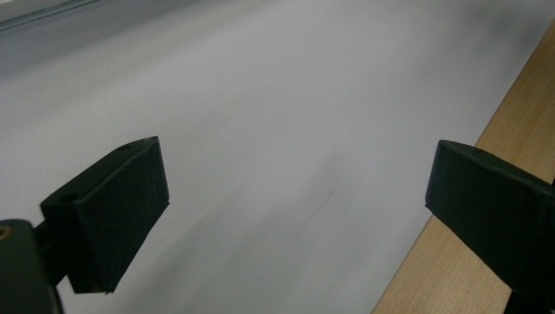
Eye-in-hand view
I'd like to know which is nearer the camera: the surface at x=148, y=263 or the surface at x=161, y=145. surface at x=148, y=263
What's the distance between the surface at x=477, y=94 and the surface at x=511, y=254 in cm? 18.0
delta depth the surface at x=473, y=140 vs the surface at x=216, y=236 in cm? 5.6
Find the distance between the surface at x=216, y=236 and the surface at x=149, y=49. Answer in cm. 13.0
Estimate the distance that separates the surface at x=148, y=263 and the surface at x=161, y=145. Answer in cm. 5.8
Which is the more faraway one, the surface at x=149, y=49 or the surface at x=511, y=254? surface at x=149, y=49
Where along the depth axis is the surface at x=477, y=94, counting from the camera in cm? 20.4
